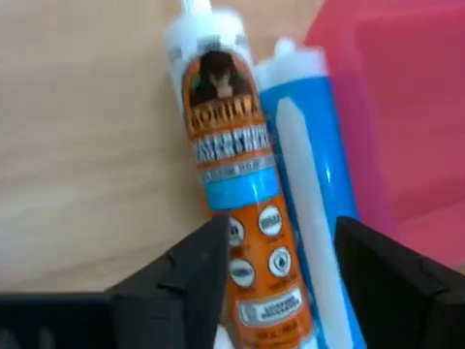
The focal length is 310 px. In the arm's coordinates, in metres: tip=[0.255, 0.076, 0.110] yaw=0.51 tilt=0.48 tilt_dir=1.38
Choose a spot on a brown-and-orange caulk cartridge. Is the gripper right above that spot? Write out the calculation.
Brown-and-orange caulk cartridge: pixel (230, 184)
Where the gripper would land: (241, 213)
Error right in the image ≈ -0.006 m
Error up in the image ≈ 0.016 m
Image right, in the arm's axes = (cos(yaw), sin(yaw)) = (cos(0.51), sin(0.51)) = (0.873, 0.488)
Image up, in the arm's axes = (-sin(yaw), cos(yaw)) = (-0.488, 0.873)
Move = error right * image right + error up * image up = -0.006 * (0.873, 0.488) + 0.016 * (-0.488, 0.873) = (-0.013, 0.011) m
Goal = tip + move = (0.255, 0.076) + (-0.013, 0.011) = (0.242, 0.087) m
Length of the move = sqrt((-0.013)^2 + 0.011^2) = 0.017 m
Lined up (within 0.02 m)? 0.017 < 0.02, so yes
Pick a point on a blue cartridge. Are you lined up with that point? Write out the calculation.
Blue cartridge: pixel (307, 194)
Where the gripper would land: (241, 213)
Error right in the image ≈ 0.043 m
Error up in the image ≈ 0.010 m
Image right, in the arm's axes = (cos(yaw), sin(yaw)) = (cos(0.51), sin(0.51)) = (0.873, 0.488)
Image up, in the arm's axes = (-sin(yaw), cos(yaw)) = (-0.488, 0.873)
Move = error right * image right + error up * image up = 0.043 * (0.873, 0.488) + 0.010 * (-0.488, 0.873) = (0.033, 0.030) m
Goal = tip + move = (0.255, 0.076) + (0.033, 0.030) = (0.288, 0.106) m
Length of the move = sqrt(0.033^2 + 0.030^2) = 0.045 m
Lined up (within 0.02 m)? 0.045 >= 0.02, so no
